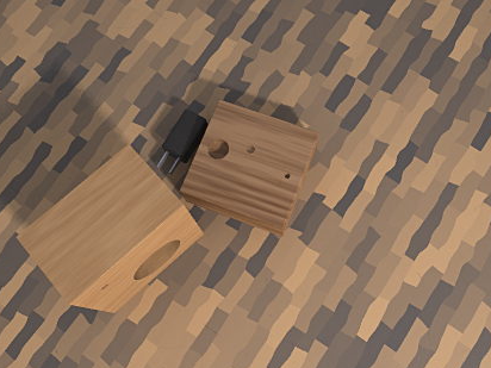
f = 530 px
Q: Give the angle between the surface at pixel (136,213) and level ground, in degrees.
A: 0
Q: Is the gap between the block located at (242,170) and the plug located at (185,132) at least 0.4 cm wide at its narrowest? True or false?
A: True.
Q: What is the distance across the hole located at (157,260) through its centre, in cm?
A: 4.7
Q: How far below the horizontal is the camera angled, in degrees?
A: 73
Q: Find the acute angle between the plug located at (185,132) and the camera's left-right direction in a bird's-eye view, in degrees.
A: 60
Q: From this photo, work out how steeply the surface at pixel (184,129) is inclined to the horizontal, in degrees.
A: 1
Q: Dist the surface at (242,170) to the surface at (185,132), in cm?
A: 6.8
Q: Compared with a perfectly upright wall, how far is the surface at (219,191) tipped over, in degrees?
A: 90
